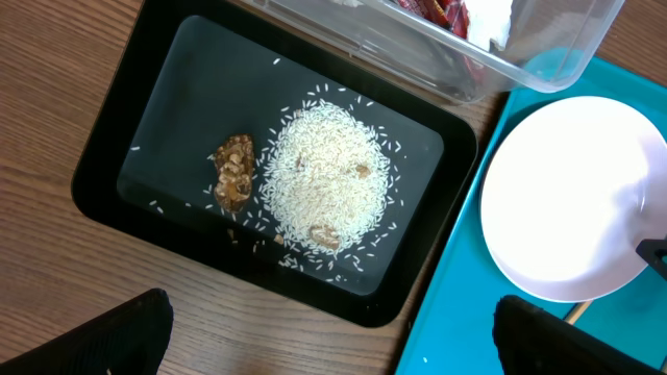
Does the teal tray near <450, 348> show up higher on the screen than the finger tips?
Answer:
no
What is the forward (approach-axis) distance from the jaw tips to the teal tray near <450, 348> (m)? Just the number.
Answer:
0.157
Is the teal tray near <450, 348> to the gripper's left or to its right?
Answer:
right
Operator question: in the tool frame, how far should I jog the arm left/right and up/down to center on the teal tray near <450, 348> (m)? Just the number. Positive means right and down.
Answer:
(0.114, 0.214)
